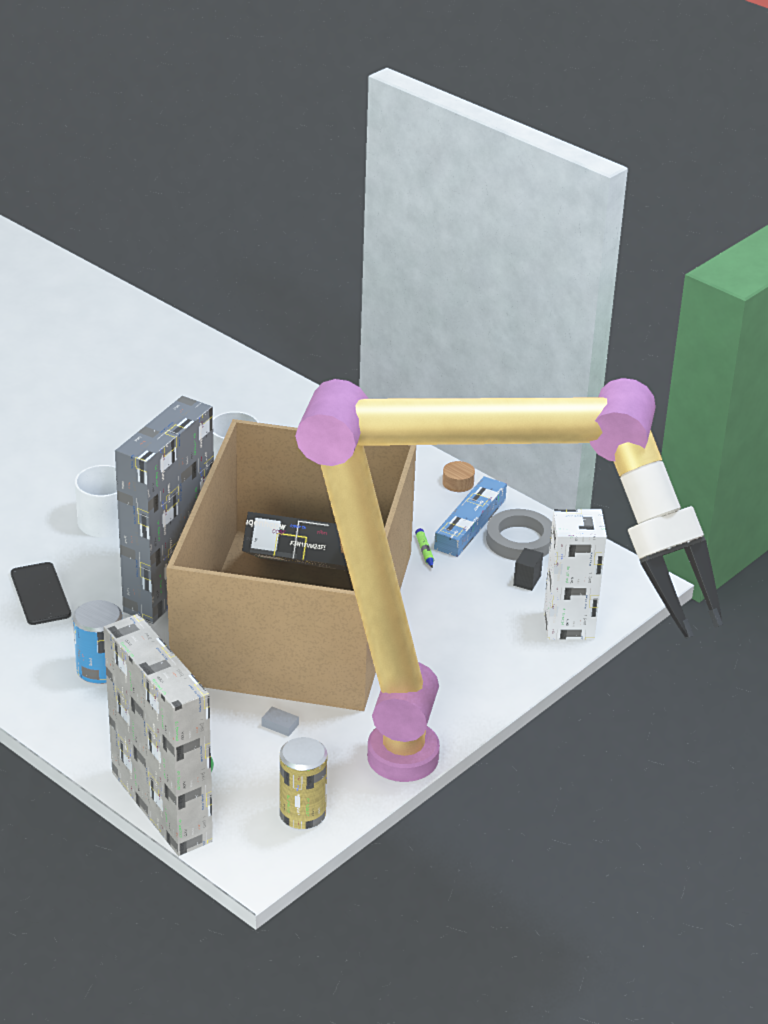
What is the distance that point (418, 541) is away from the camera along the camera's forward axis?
3.540 m

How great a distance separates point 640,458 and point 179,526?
0.815 metres

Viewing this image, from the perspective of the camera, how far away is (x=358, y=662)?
10.352ft

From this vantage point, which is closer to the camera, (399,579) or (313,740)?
(313,740)

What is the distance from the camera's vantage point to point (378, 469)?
3.431m

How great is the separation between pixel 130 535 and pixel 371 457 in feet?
1.357

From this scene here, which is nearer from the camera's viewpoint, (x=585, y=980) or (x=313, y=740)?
(x=313, y=740)

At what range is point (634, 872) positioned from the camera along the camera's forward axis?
4209 mm

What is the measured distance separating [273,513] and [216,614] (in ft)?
1.325

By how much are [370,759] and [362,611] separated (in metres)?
0.266

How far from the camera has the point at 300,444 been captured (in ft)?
9.143

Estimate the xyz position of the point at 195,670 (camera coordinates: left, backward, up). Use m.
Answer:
(0.284, -3.225, -0.239)

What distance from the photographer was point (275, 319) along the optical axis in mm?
5848

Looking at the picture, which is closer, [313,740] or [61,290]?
[313,740]

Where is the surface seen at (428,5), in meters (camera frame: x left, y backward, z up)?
(-0.158, -7.606, 1.800)

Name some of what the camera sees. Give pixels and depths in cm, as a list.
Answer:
- box (159, 733): 286.6 cm
- mug (97, 501): 349.3 cm

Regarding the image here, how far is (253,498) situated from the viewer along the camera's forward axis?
351.2 cm

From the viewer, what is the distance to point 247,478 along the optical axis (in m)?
3.491
